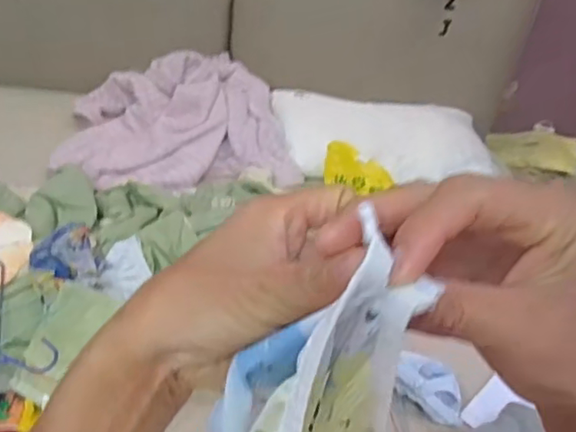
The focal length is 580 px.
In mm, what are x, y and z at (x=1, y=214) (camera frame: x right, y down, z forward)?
(-621, -4, 1203)

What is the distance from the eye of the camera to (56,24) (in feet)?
6.319

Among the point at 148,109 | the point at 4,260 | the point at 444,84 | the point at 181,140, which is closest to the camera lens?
the point at 4,260

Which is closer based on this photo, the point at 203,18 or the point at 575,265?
the point at 575,265

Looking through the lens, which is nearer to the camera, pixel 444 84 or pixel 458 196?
pixel 458 196

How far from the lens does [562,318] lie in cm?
21.3

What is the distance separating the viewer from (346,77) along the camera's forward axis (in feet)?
6.947

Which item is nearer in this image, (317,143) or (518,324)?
(518,324)

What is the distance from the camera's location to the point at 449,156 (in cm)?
181.2

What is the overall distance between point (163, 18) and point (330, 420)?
1908 millimetres

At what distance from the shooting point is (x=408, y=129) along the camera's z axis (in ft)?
6.282

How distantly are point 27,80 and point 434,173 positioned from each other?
1384mm

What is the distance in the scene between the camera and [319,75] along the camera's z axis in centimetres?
212.5

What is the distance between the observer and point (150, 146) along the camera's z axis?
1.609m

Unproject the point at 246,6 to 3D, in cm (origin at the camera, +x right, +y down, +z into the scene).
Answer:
(-14.7, -68.3, 200.0)

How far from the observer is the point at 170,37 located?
6.476 feet

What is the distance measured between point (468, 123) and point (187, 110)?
3.094 feet

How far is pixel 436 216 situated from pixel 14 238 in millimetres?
1142

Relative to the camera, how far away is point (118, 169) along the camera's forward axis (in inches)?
61.92

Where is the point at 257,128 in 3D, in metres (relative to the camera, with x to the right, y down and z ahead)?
(-0.096, -0.247, 1.722)

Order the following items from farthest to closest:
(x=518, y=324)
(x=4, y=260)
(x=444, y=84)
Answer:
(x=444, y=84)
(x=4, y=260)
(x=518, y=324)

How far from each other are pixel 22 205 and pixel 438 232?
1.337 m

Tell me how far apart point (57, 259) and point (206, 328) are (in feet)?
3.044
